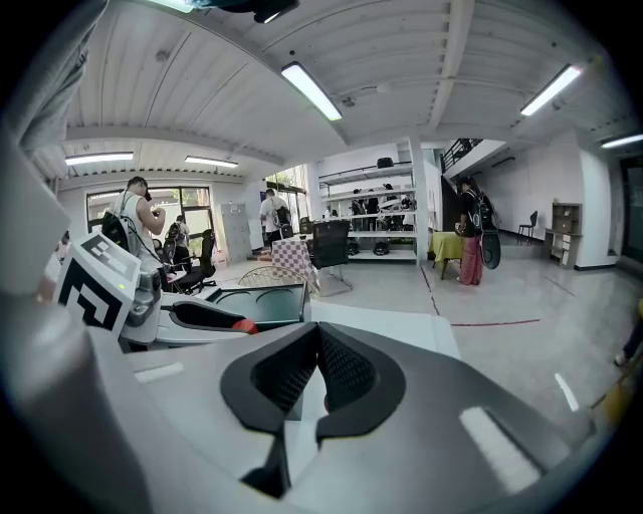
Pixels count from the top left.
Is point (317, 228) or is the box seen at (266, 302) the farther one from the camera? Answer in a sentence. Between point (317, 228) and the box seen at (266, 302), the more distant from the lens is point (317, 228).
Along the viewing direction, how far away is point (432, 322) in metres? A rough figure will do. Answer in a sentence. In this image, the depth of point (432, 322) is roughly 0.3 m.
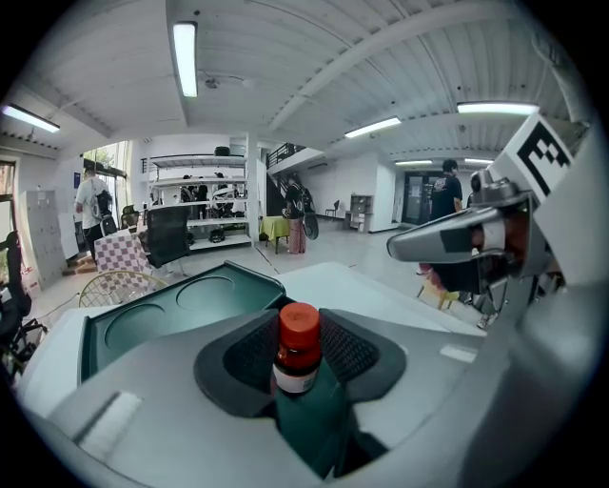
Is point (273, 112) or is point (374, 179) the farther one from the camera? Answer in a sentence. Between point (273, 112) and point (374, 179), the more distant from the lens is point (374, 179).
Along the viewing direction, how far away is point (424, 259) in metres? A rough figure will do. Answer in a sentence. In this image, the depth of point (424, 259) is roughly 0.1 m.
